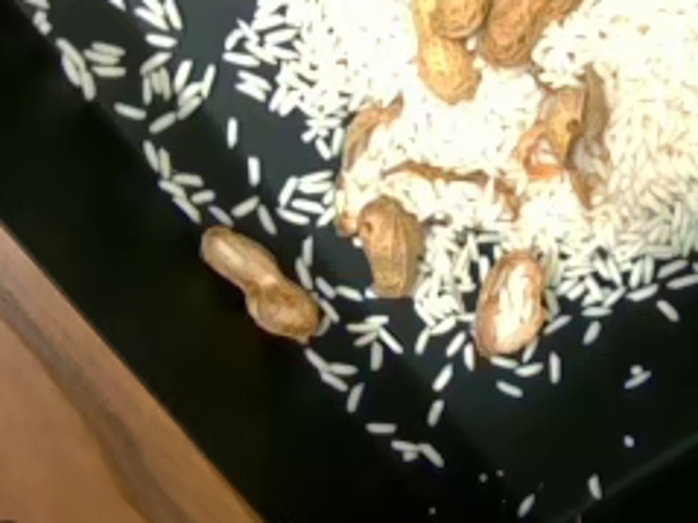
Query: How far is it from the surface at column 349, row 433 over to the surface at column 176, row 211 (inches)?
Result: Straight line: 2.4 inches.
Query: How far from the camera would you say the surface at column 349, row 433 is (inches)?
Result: 8.4 inches, roughly.
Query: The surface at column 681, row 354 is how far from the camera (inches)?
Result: Its depth is about 7.8 inches.
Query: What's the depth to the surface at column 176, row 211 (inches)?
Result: 8.0 inches.
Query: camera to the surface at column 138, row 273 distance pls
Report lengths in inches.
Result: 7.5 inches.
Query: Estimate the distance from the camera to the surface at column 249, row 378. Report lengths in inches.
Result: It's 7.8 inches away.
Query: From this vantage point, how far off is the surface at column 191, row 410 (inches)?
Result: Its depth is about 7.1 inches.
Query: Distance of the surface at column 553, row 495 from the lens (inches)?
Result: I'd say 8.3 inches.
